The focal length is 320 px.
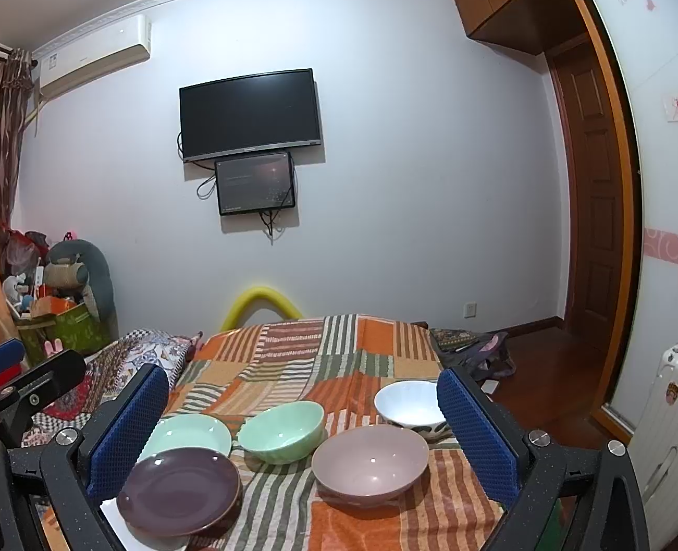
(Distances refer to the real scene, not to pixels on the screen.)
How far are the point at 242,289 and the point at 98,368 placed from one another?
37.30 inches

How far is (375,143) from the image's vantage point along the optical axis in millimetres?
1652

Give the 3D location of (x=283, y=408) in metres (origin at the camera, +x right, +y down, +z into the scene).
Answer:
(-0.094, 0.235, 0.527)

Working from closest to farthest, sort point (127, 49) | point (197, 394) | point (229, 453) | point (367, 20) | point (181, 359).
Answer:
point (229, 453)
point (197, 394)
point (181, 359)
point (127, 49)
point (367, 20)

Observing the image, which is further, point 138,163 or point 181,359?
point 138,163

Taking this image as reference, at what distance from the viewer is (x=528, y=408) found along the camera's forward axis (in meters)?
1.27

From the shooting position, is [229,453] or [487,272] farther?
[487,272]

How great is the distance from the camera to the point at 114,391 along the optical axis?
0.74 m

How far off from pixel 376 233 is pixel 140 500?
1614mm

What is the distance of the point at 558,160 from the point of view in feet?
6.01

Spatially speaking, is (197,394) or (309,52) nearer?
(197,394)

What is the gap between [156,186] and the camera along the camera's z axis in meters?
1.53

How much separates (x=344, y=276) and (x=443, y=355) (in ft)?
2.25

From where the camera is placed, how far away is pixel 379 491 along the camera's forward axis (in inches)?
14.24

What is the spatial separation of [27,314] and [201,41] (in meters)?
1.82

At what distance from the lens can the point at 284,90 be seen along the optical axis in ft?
4.81

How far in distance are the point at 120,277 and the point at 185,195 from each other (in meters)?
0.64

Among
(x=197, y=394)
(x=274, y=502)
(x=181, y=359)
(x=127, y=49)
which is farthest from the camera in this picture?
(x=127, y=49)

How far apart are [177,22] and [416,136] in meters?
1.62

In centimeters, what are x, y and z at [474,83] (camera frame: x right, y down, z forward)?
(89.7, -120.9, 165.6)

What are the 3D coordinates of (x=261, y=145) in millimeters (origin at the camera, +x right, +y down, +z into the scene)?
(-378, -664, 1508)

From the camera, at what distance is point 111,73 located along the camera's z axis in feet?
4.36

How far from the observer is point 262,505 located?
0.34m
